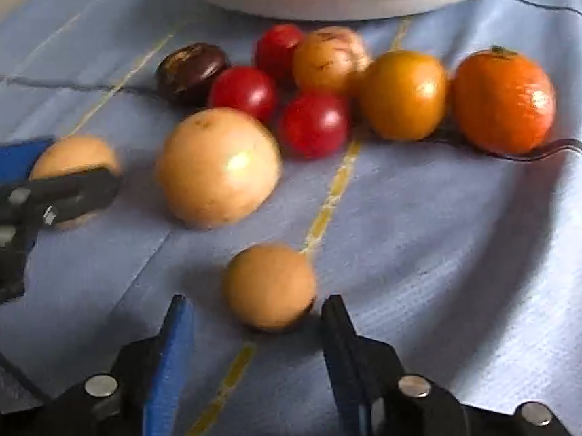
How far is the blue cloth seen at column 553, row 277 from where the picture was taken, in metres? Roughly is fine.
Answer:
Depth: 0.11m.
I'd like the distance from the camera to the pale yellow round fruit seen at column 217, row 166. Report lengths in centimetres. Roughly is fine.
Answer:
Approximately 14cm.
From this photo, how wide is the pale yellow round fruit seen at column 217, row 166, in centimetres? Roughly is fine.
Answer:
About 4cm across.
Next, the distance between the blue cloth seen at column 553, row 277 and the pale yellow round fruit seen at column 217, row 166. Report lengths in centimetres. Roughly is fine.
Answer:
Approximately 12cm.
